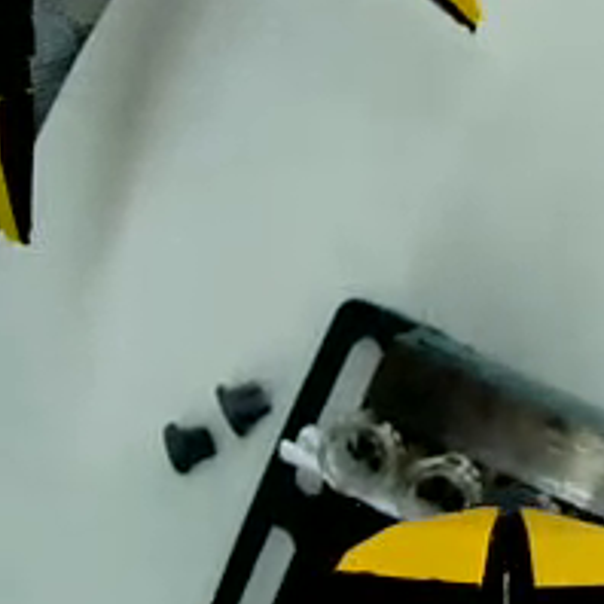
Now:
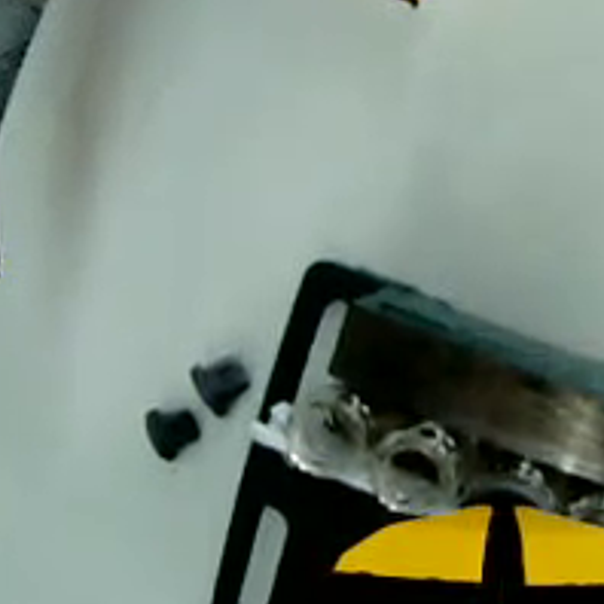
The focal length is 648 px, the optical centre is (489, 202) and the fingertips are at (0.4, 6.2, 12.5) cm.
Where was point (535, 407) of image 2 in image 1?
[554, 445]
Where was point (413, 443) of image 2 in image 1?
[440, 471]
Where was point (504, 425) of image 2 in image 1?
[526, 460]
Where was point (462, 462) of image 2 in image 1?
[485, 491]
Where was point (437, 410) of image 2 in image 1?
[464, 443]
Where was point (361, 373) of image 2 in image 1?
[392, 405]
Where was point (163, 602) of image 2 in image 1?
out of view
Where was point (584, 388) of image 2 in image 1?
[601, 430]
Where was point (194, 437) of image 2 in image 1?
[209, 454]
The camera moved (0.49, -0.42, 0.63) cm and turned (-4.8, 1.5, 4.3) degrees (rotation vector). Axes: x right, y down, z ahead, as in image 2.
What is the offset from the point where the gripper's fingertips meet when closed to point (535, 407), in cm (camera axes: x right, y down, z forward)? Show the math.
Same point in image 1: (554, 445)
Lens distortion: too large to triangulate
Depth by eye ≈ 14.1 cm
Right of the camera = (x − centre x) × depth ÷ focal length = (535 − 489) × 14.1 ÷ 648 = 1.0 cm
Down from the camera = (y − centre y) × depth ÷ focal length = (407 − 202) × 14.1 ÷ 648 = 4.5 cm
Offset = (right, down, depth) − fingertips = (1.0, 4.5, 14.1) − (0.4, 6.2, 12.5) = (0.6, -1.7, 1.6) cm
Would closing now pinch that exact spot? no
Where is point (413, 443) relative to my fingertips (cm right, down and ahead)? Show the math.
Same point in image 1: (440, 471)
Lens distortion: too large to triangulate
Depth by eye ≈ 13.9 cm
Right of the camera ≈ -1.7 cm
Down from the camera ≈ 5.5 cm
Offset = (right, down, depth) − fingertips = (-1.7, 5.5, 13.9) − (0.4, 6.2, 12.5) = (-2.1, -0.7, 1.4) cm
Would closing now pinch that exact spot? maybe
